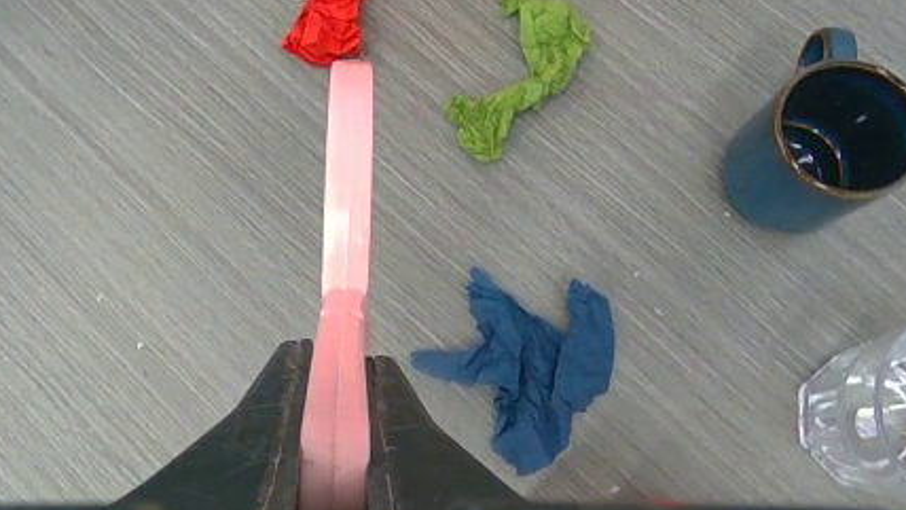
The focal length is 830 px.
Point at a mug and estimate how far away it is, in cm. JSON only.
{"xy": [841, 136], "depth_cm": 39.6}
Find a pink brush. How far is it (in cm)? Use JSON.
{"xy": [333, 492], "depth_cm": 10.4}
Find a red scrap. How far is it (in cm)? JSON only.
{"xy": [322, 37], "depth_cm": 44.4}
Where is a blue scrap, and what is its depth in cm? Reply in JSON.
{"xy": [549, 371], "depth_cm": 40.5}
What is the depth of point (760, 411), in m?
0.404
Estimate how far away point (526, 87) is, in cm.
42.3
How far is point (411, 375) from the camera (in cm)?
41.8
